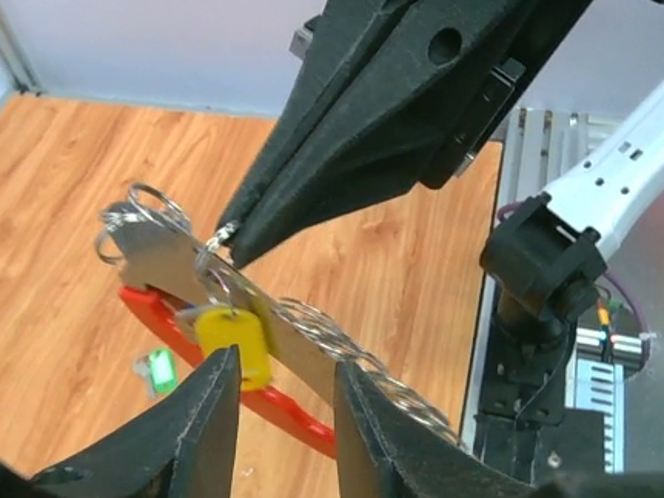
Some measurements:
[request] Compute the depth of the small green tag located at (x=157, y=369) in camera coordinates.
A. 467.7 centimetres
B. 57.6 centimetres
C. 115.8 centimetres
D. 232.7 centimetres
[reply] B
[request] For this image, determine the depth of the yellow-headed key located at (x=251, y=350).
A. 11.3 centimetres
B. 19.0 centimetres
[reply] B
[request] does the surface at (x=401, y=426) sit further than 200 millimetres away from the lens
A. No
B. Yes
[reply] A
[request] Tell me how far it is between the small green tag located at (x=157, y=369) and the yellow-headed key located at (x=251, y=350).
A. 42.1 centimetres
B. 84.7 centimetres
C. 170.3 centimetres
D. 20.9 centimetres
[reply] A
